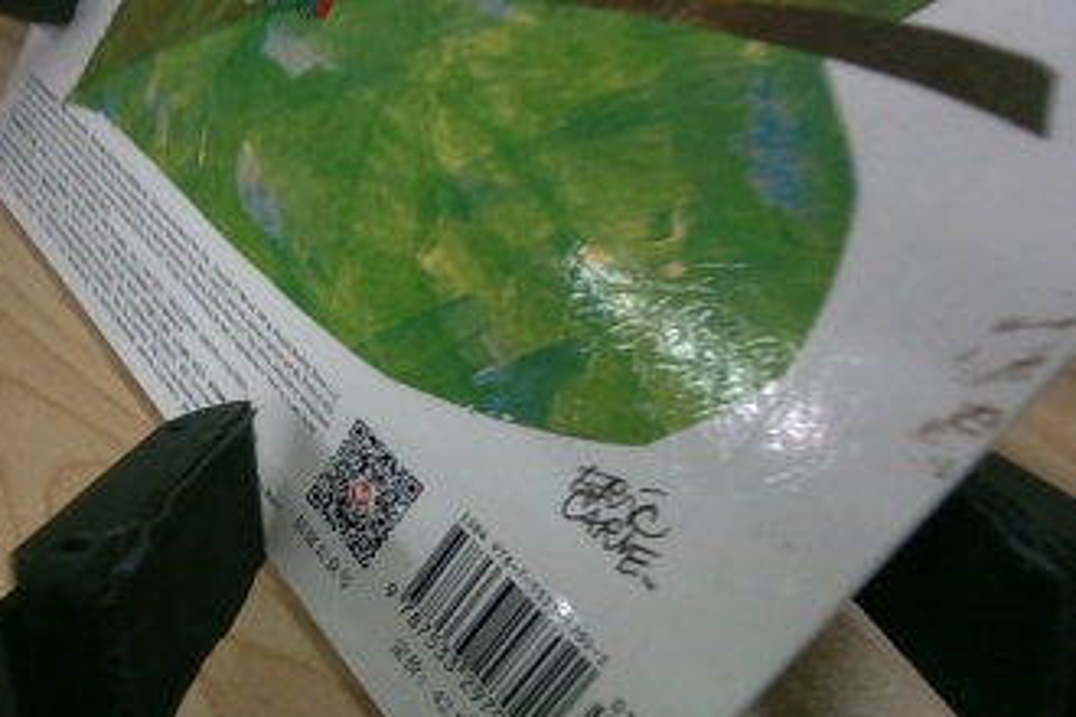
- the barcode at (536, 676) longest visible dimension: 0.02m.
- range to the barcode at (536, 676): 0.08m.
